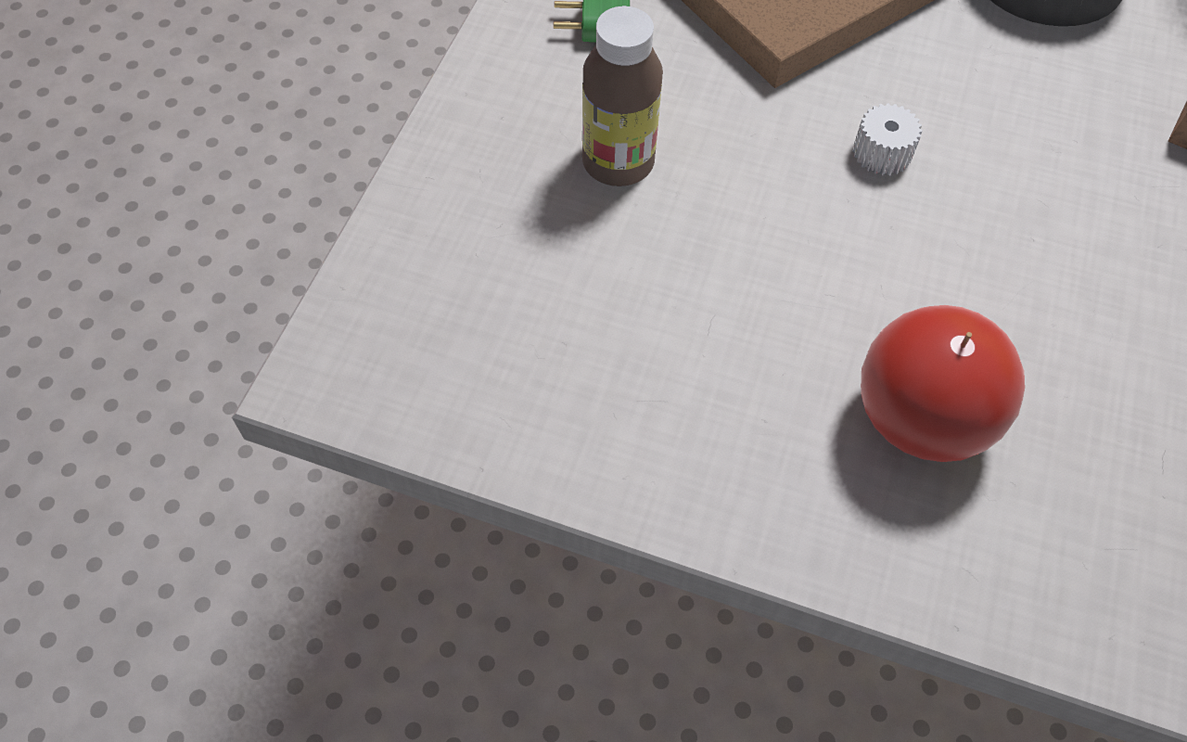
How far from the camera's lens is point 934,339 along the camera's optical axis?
53.0 cm

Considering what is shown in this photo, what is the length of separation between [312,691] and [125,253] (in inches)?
27.07

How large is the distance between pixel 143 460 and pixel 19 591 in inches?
7.98

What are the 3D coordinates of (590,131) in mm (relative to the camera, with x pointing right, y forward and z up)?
(-2, 634, 136)

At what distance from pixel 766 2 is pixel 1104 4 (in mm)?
224

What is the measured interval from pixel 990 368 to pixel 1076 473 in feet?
0.316

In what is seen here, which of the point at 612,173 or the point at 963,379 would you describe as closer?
the point at 963,379

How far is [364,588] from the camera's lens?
131.5cm

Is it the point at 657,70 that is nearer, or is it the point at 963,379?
the point at 963,379

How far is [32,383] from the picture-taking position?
144.6cm

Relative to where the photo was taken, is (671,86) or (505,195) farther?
(671,86)

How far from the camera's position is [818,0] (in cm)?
71.0

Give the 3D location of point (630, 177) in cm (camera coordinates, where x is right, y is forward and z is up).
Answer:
(2.2, 65.8, 11.4)

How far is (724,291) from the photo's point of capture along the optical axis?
2.056 feet

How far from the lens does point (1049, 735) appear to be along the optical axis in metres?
1.241

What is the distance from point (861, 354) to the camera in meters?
0.607

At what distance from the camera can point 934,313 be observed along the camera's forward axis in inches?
21.36

